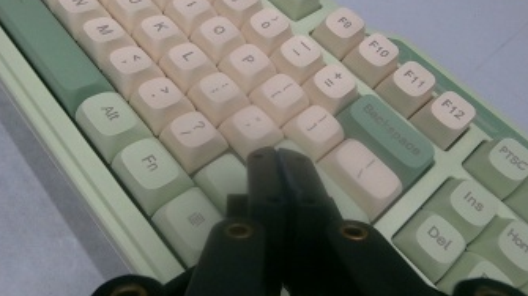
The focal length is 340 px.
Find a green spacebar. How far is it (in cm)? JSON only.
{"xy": [74, 79], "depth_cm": 11.9}
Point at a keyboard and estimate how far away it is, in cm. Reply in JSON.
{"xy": [163, 74], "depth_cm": 12.8}
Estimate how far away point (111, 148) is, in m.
0.110
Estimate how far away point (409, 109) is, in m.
0.135
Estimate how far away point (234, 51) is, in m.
0.136
